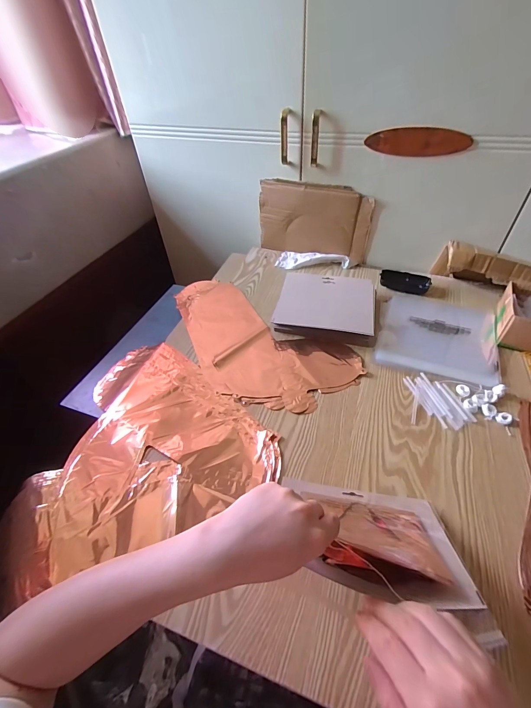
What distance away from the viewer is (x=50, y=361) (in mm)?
816

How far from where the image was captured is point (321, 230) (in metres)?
0.823

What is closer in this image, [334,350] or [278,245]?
[334,350]

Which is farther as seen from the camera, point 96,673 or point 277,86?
point 277,86

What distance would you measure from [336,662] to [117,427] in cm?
42.2

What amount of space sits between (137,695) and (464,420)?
86.7 cm

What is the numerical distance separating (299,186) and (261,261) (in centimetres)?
20.4

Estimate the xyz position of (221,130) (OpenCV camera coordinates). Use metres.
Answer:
(-0.114, -0.572, 0.823)

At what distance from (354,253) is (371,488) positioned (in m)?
0.601

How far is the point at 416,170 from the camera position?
69.2cm

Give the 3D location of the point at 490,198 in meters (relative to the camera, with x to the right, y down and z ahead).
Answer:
(0.479, -0.330, 0.684)

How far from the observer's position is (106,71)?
880mm

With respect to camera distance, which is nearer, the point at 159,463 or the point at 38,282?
the point at 159,463

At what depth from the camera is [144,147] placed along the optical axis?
869 mm

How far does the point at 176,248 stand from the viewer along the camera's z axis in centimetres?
108.7

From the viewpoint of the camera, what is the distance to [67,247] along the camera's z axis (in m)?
0.963

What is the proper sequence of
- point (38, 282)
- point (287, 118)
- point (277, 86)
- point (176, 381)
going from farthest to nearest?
1. point (38, 282)
2. point (277, 86)
3. point (287, 118)
4. point (176, 381)

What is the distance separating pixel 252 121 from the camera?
81.8 cm

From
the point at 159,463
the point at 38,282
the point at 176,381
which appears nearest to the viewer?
the point at 159,463

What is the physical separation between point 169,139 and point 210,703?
110.0 centimetres

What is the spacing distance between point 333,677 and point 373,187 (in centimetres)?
83.6

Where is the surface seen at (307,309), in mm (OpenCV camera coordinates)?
(88, -93, 673)

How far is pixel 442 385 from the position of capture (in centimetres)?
55.8
